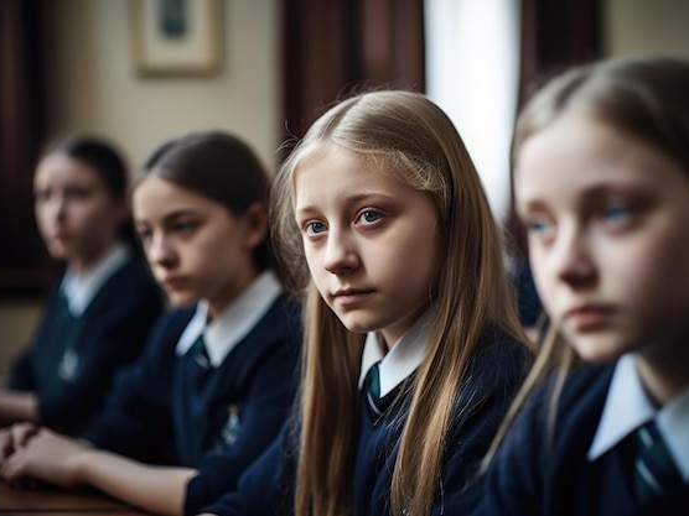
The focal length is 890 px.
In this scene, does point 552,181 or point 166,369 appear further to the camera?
point 166,369

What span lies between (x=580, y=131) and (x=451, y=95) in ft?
8.29

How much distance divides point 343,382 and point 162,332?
2.24ft

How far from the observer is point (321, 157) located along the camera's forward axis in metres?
1.06

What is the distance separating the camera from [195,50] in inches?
124

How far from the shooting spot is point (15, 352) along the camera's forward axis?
3.09m

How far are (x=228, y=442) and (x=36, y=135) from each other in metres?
1.98

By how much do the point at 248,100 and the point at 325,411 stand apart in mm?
2177

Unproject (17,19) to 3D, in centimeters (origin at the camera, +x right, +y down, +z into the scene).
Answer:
(-109, -80, 300)

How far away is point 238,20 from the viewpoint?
3.18 meters

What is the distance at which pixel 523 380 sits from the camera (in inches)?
40.6

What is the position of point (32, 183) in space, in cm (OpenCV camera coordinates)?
(-107, -26, 308)

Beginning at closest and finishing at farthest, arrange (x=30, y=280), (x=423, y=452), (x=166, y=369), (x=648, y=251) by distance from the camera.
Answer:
(x=648, y=251) → (x=423, y=452) → (x=166, y=369) → (x=30, y=280)

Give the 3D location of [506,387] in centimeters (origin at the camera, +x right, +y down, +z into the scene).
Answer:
(18, 15, 101)

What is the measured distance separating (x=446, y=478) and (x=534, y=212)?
403 mm

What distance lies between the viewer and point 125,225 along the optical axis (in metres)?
2.38

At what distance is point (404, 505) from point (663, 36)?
2.71 m

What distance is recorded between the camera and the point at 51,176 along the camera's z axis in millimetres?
2270

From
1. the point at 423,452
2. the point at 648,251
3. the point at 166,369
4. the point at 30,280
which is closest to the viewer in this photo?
the point at 648,251

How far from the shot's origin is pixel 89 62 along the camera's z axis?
3155 millimetres

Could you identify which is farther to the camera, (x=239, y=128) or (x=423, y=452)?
(x=239, y=128)

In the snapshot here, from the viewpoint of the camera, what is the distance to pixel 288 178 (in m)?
1.17

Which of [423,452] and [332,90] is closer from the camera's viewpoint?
[423,452]
